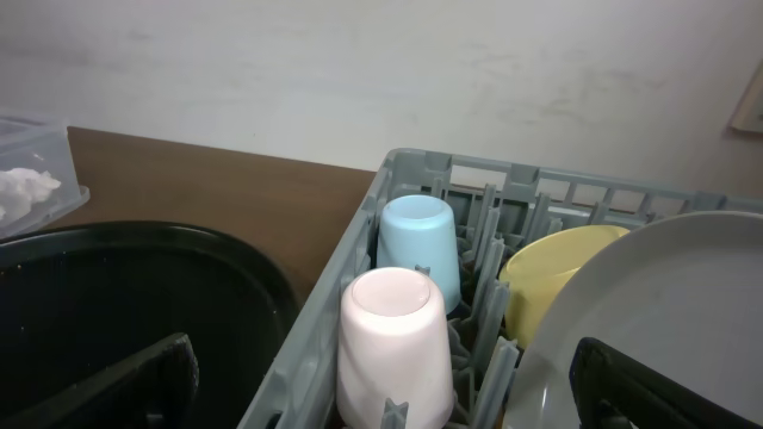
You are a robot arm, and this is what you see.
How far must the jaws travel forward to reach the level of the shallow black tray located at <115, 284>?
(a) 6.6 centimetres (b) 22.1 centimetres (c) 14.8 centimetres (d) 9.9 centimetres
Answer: (b) 22.1 centimetres
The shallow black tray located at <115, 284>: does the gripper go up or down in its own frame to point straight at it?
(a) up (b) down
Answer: (b) down
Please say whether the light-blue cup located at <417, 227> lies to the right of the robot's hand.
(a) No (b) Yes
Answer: (b) Yes
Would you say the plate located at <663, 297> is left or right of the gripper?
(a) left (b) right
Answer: (b) right
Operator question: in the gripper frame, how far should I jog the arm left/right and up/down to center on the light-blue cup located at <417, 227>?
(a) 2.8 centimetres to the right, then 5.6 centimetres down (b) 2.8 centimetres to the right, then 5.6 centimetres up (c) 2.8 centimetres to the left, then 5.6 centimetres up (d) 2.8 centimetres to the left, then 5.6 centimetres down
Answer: (a) 2.8 centimetres to the right, then 5.6 centimetres down
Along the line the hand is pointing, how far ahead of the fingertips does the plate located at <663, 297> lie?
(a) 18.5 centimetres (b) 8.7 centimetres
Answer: (b) 8.7 centimetres
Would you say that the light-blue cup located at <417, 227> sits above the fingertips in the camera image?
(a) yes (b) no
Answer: (a) yes
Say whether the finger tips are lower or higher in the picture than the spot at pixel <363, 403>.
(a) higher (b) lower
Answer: (a) higher
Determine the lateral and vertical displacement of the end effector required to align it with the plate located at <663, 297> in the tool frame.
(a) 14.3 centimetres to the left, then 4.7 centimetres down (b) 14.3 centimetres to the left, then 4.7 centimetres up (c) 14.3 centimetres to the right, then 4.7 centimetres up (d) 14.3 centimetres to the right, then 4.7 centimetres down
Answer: (d) 14.3 centimetres to the right, then 4.7 centimetres down
